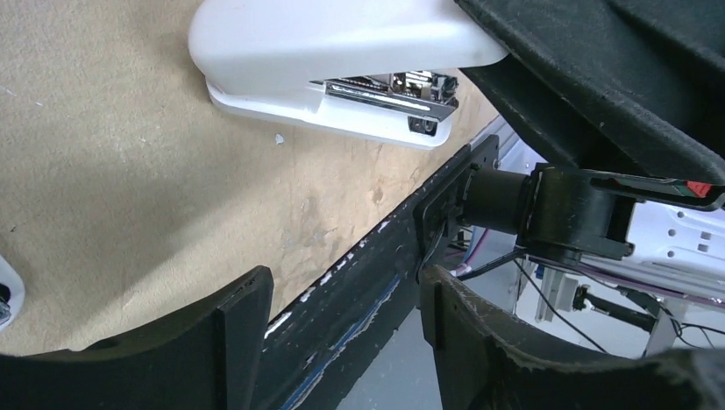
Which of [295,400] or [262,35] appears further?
[295,400]

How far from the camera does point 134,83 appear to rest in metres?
0.133

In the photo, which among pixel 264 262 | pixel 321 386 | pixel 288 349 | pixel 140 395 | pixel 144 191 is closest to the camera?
pixel 140 395

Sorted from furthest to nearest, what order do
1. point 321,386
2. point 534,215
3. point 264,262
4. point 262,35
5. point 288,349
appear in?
point 534,215
point 321,386
point 288,349
point 264,262
point 262,35

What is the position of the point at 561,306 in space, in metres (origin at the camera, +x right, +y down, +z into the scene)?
(0.652, 0.331, 1.207)

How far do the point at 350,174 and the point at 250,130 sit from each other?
0.282 ft

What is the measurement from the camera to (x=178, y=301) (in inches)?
6.50

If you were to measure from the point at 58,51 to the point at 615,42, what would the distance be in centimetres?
15.8

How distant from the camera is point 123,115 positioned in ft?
0.434

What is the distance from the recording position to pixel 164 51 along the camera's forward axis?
0.138 m

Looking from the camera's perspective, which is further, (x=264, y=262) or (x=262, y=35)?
(x=264, y=262)

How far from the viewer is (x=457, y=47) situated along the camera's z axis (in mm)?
104

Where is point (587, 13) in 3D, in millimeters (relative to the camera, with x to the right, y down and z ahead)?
(58, -49, 95)

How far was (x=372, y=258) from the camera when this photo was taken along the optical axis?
0.289 m

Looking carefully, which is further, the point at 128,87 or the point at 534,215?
the point at 534,215

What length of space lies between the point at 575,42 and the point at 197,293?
0.172 m

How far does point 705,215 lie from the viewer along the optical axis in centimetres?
31.0

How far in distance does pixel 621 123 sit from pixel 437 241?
0.274 metres

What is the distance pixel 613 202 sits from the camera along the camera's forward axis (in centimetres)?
31.1

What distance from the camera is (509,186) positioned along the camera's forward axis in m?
0.361

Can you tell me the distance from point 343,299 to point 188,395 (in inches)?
7.60

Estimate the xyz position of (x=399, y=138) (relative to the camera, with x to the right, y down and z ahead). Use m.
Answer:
(0.016, -0.028, 0.160)

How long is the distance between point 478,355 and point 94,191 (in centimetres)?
13.2
